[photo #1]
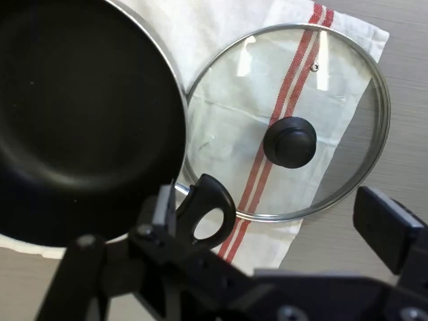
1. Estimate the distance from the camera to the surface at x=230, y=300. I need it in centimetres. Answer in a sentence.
It's 8.0 centimetres away.
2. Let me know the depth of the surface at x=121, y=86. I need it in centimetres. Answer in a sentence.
It's about 37.2 centimetres away.
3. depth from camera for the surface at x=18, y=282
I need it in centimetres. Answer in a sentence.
I'd estimate 48.9 centimetres.
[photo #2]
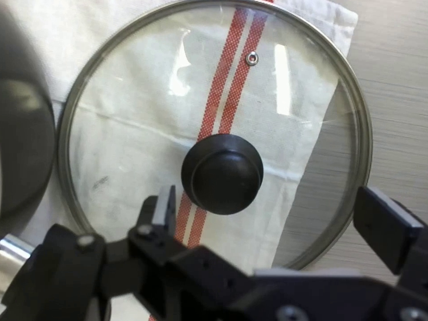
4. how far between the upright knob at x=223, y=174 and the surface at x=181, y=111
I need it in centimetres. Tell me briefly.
About 6.8 centimetres, straight-line.
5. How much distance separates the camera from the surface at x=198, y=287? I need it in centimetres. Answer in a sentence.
The depth is 8.4 centimetres.
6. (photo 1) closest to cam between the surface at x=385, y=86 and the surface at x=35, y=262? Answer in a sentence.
The nearer one is the surface at x=385, y=86.
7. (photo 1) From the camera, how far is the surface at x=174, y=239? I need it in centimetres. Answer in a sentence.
It's about 11.2 centimetres away.
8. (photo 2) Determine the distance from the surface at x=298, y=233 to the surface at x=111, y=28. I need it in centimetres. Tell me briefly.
Straight line: 23.4 centimetres.
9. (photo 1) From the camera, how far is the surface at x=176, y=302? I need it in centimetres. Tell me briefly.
9.6 centimetres, roughly.
